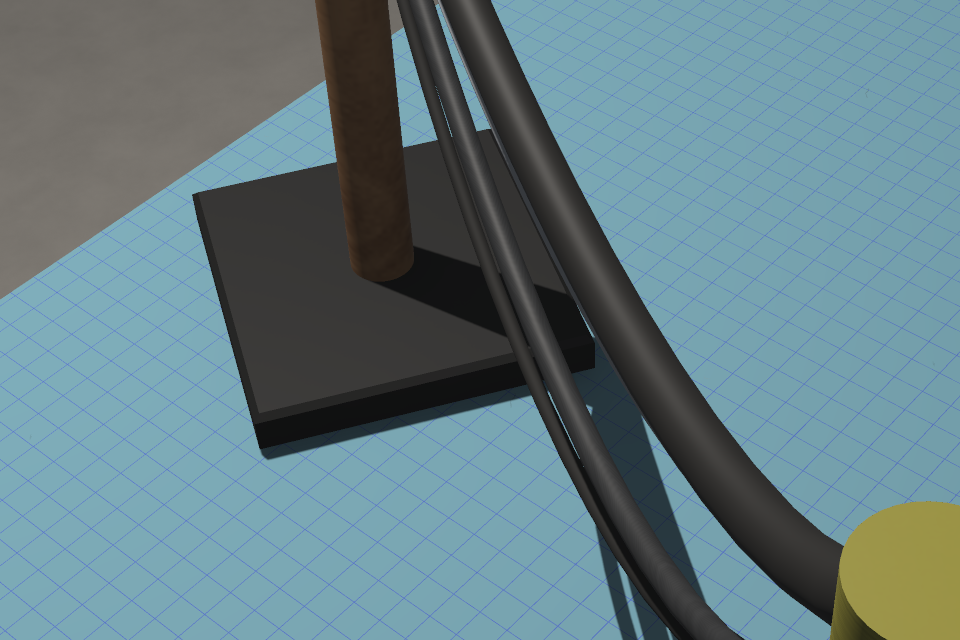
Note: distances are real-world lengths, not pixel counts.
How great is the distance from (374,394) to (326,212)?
0.08 meters

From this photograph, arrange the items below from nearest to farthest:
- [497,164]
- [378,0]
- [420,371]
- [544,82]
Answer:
[378,0]
[420,371]
[497,164]
[544,82]

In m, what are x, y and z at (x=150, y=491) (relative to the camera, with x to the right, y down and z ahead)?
(-0.097, 0.050, 0.543)

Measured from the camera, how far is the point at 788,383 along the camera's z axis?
0.56 m

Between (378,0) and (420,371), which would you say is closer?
(378,0)

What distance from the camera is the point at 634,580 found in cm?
32.9

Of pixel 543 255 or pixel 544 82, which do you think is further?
pixel 544 82

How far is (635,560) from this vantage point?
31.9cm

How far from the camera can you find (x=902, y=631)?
0.19 meters

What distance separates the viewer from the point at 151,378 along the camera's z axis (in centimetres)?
57.7

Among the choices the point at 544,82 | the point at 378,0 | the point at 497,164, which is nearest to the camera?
the point at 378,0

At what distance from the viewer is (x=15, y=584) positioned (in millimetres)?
521

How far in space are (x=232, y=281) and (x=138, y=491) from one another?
0.258 ft

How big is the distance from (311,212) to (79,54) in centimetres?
139.6

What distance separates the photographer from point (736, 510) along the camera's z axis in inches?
9.75

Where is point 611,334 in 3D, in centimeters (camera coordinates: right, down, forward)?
(2.1, 0.2, 29.3)

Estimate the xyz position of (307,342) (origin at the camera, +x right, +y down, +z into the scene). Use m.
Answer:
(-0.053, 0.007, 0.564)

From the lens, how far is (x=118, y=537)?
53.1cm

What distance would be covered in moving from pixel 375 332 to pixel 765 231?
0.455ft

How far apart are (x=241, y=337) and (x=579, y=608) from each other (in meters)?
0.14

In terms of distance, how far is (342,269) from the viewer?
0.59 metres

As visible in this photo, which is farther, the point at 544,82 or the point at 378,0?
the point at 544,82
